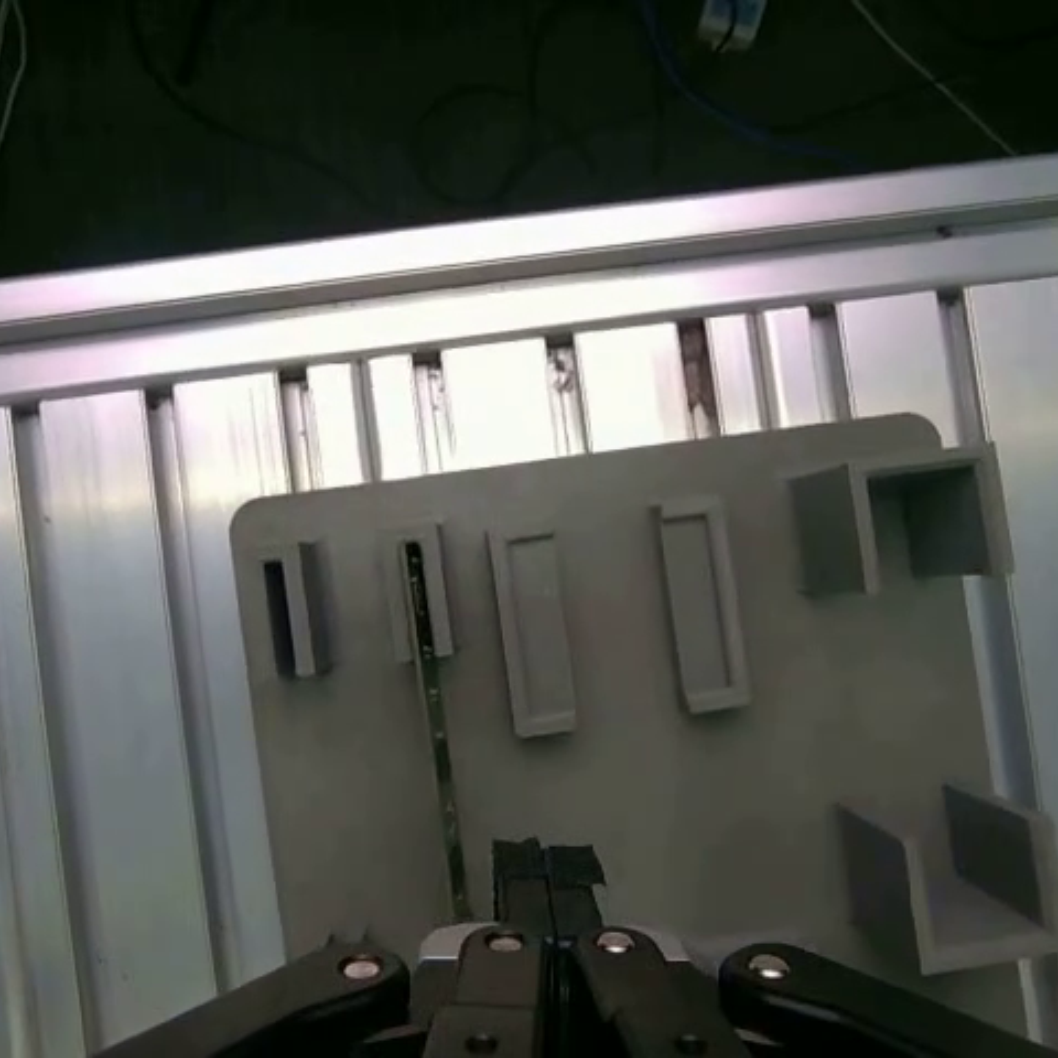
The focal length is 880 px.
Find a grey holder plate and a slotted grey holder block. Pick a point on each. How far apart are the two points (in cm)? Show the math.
Grey holder plate: at (699, 759), depth ≈ 24.8 cm
Slotted grey holder block: at (979, 902), depth ≈ 23.0 cm
Difference across the image ≈ 7.8 cm
Depth difference = 24.8 - 23.0 = 1.8 cm
Straight-line distance = √(difference across the image² + depth difference²) = √(7.8² + 1.8²) = 8.0 cm
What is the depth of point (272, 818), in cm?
24.7
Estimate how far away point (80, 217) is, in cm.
109.8
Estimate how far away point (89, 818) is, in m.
0.252
